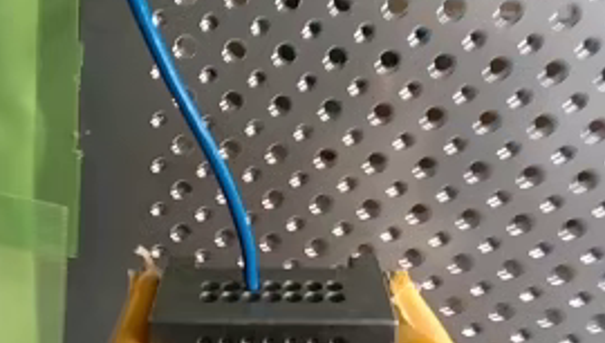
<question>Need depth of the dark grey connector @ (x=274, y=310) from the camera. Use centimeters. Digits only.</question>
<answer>11.3</answer>
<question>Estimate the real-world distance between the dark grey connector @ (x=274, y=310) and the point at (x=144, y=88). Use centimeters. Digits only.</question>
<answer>18.1</answer>
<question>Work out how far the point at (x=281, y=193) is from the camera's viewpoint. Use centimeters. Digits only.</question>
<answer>28.5</answer>
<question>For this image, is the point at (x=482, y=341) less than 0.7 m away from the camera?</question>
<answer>Yes.</answer>
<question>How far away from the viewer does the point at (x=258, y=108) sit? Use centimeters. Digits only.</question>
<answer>27.2</answer>
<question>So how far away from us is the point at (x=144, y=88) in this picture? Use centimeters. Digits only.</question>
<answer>27.3</answer>
